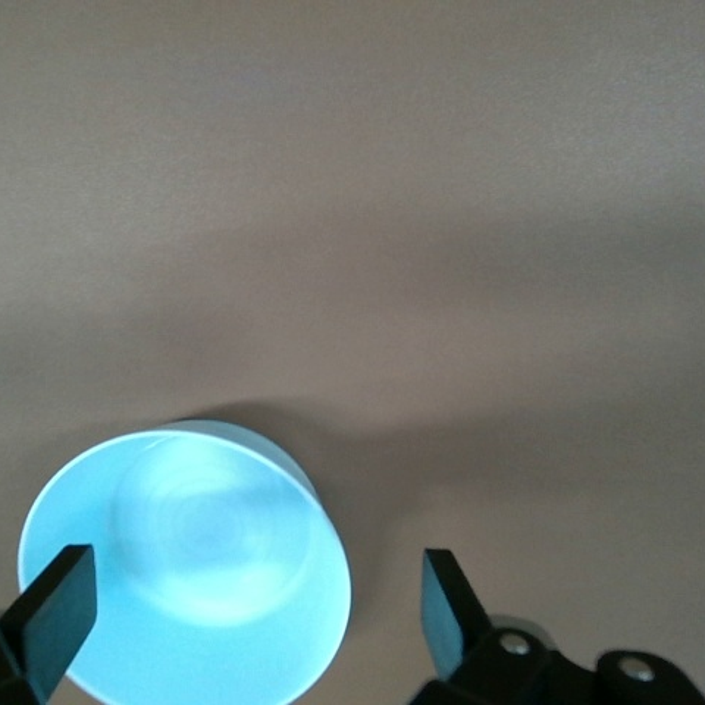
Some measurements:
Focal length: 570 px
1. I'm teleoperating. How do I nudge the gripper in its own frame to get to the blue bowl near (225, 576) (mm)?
Left 22 millimeters, then down 46 millimeters, then forward 77 millimeters
